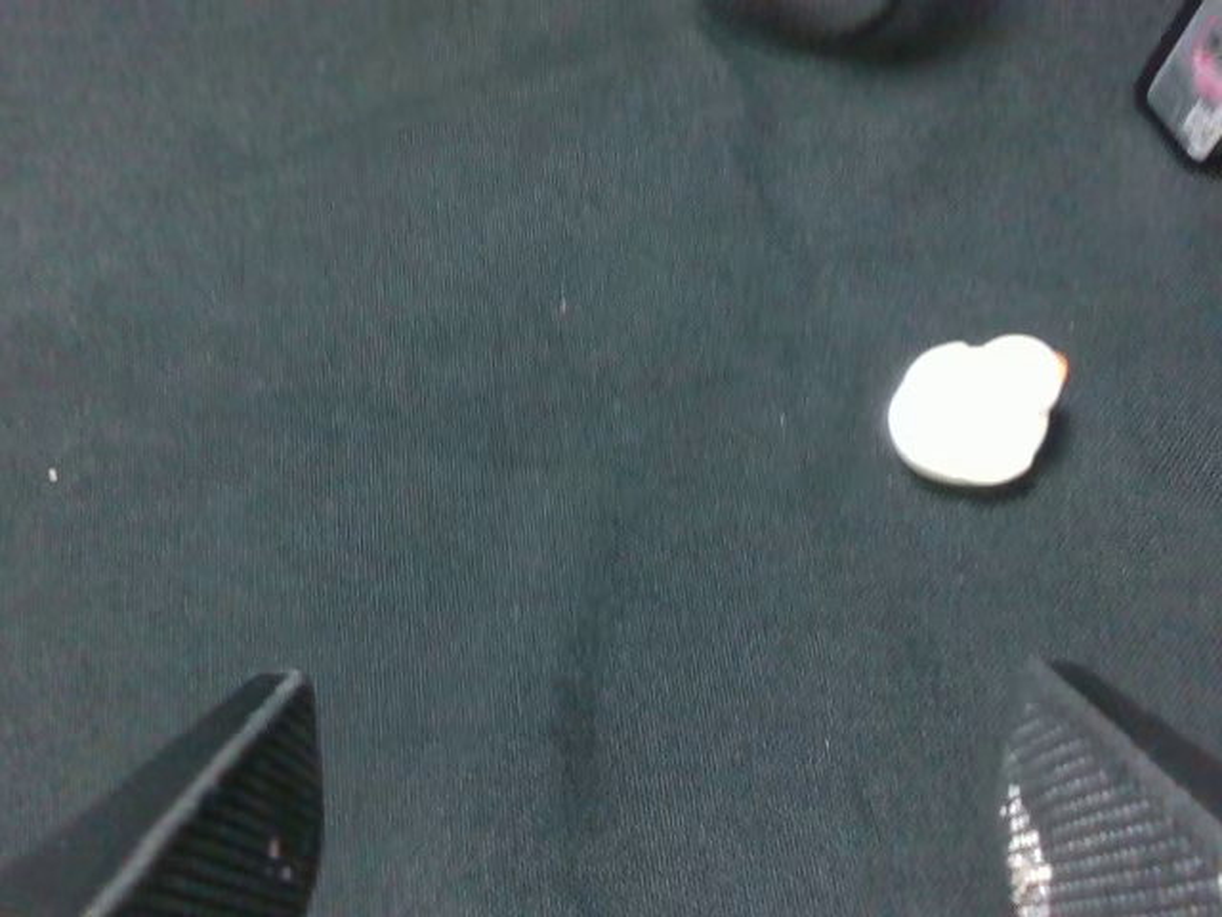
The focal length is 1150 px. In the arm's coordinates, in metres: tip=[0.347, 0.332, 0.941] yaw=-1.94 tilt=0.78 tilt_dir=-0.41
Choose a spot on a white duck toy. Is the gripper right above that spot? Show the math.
White duck toy: pixel (969, 411)
Going straight down, the gripper lands at: (610, 855)
Gap right in the image: about 0.106 m
Gap up in the image: about 0.122 m
Image right, in the arm's axes = (cos(yaw), sin(yaw)) = (cos(-1.94), sin(-1.94)) = (-0.361, -0.933)
Image up, in the arm's axes = (-sin(yaw), cos(yaw)) = (0.933, -0.361)
Move = gap right * image right + gap up * image up = 0.106 * (-0.361, -0.933) + 0.122 * (0.933, -0.361) = (0.076, -0.143) m
Target = tip + move = (0.347, 0.332) + (0.076, -0.143) = (0.423, 0.189) m
Length of the move = sqrt(0.076^2 + (-0.143)^2) = 0.162 m
Lined up (within 0.02 m)? 0.162 >= 0.02, so no
